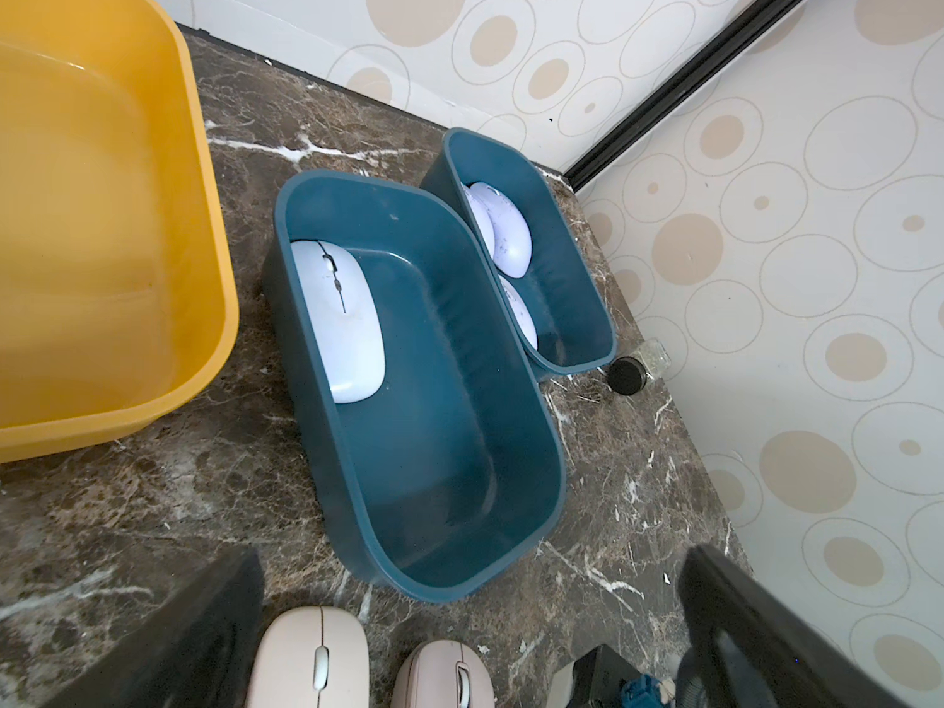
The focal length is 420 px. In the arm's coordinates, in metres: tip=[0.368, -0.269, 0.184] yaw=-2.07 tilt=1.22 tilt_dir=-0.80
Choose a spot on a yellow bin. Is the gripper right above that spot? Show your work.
Yellow bin: at (55, 302)
Going straight down, the gripper lands at: (240, 622)
Gap right in the image ~ -0.123 m
Gap up in the image ~ 0.115 m
Image right, in the arm's axes = (cos(yaw), sin(yaw)) = (cos(-2.07), sin(-2.07)) = (-0.479, -0.878)
Image up, in the arm's axes = (-sin(yaw), cos(yaw)) = (0.878, -0.479)
Move = gap right * image right + gap up * image up = -0.123 * (-0.479, -0.878) + 0.115 * (0.878, -0.479) = (0.160, 0.053) m
New position = tip + move = (0.368, -0.269) + (0.160, 0.053) = (0.528, -0.216) m
Length of the move = sqrt(0.160**2 + 0.053**2) = 0.169 m
Lined up (within 0.02 m)? 0.169 >= 0.02, so no
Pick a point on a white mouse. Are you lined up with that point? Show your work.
White mouse: at (341, 307)
Going straight down, the gripper lands at: (240, 622)
Gap right in the image ~ 0.003 m
Gap up in the image ~ 0.159 m
Image right, in the arm's axes = (cos(yaw), sin(yaw)) = (cos(-2.07), sin(-2.07)) = (-0.479, -0.878)
Image up, in the arm's axes = (-sin(yaw), cos(yaw)) = (0.878, -0.479)
Move = gap right * image right + gap up * image up = 0.003 * (-0.479, -0.878) + 0.159 * (0.878, -0.479) = (0.138, -0.079) m
New position = tip + move = (0.368, -0.269) + (0.138, -0.079) = (0.506, -0.348) m
Length of the move = sqrt(0.138**2 + (-0.079)**2) = 0.159 m
Lined up (within 0.02 m)? 0.159 >= 0.02, so no
